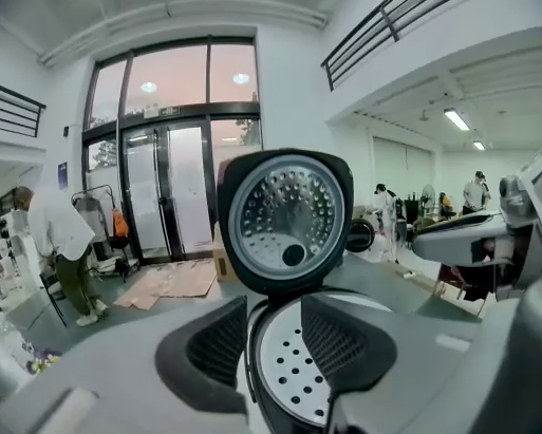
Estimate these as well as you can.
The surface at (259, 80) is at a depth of 236.0cm.
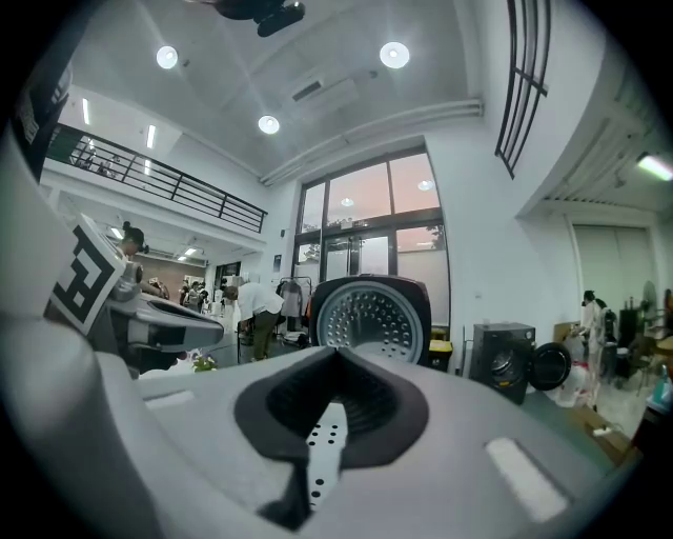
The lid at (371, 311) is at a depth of 30.0cm.
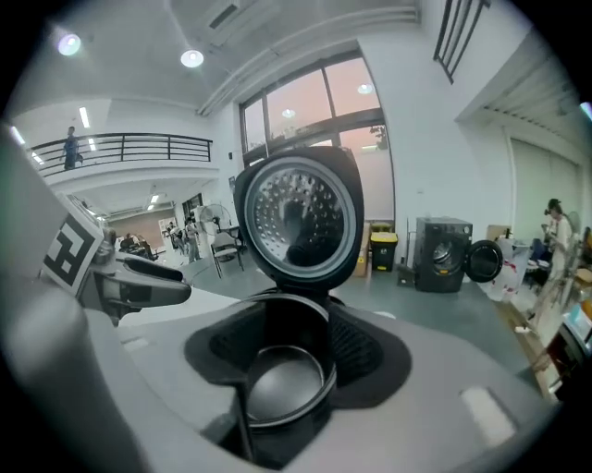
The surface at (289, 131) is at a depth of 262.4cm.
